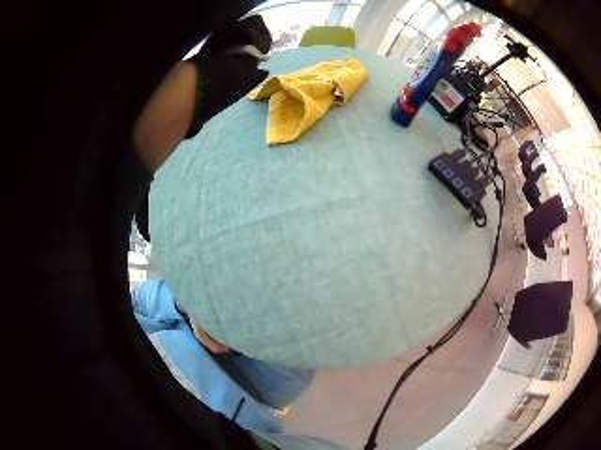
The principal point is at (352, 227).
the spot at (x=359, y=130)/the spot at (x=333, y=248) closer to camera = spot at (x=333, y=248)
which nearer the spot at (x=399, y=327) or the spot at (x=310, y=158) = spot at (x=399, y=327)
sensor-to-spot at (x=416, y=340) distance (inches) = 5.5
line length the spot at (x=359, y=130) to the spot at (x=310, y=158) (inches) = 3.5
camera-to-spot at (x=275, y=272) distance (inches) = 5.3
